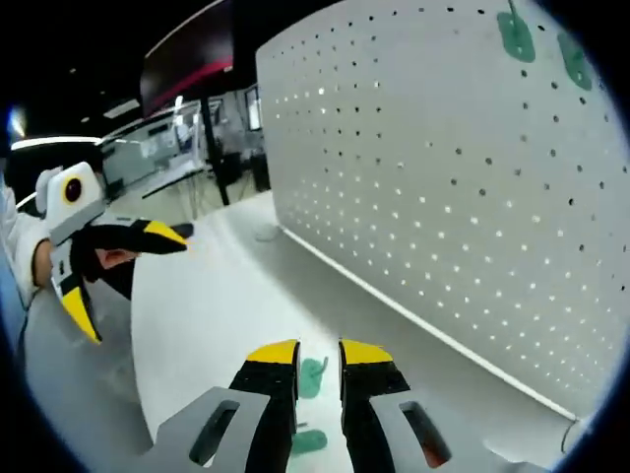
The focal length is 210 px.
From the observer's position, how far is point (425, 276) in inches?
7.74

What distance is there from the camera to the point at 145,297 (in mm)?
279

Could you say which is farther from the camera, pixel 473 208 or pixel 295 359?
pixel 473 208

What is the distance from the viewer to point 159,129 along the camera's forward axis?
9.999ft

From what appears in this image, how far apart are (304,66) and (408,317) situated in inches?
13.52

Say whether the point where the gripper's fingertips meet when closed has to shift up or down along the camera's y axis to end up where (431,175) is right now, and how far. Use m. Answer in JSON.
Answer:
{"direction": "up", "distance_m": 0.112}

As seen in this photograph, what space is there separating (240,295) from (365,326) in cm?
18.3

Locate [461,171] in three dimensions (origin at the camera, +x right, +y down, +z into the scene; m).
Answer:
(0.110, -0.055, 0.127)

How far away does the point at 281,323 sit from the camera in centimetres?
24.7

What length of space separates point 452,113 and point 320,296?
26.1cm

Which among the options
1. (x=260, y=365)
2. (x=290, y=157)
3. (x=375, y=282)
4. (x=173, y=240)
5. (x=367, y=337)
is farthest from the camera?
(x=290, y=157)

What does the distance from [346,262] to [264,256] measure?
0.150 m

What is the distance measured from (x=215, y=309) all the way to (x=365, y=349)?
249 millimetres

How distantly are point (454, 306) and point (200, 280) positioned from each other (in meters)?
0.373

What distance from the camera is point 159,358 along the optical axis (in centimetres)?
18.8

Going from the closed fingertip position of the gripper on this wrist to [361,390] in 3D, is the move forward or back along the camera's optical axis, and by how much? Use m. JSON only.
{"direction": "back", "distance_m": 0.064}

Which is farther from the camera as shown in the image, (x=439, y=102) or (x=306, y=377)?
(x=306, y=377)

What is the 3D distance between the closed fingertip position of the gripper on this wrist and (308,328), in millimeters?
125

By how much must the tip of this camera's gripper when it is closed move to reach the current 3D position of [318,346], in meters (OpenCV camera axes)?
(-0.011, 0.063, 0.092)

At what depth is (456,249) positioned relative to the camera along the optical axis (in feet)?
0.515

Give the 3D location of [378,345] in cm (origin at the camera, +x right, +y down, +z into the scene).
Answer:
(6.9, 11.7, 21.3)

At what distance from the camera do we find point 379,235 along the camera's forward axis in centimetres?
22.8

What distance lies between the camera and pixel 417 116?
0.133 metres

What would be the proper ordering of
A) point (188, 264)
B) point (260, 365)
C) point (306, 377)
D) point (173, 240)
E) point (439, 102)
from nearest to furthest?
point (260, 365), point (439, 102), point (173, 240), point (306, 377), point (188, 264)

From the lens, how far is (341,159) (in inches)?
8.78

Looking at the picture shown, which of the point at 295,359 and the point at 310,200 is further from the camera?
the point at 310,200

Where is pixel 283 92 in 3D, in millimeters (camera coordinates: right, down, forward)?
(-49, -217, 239)
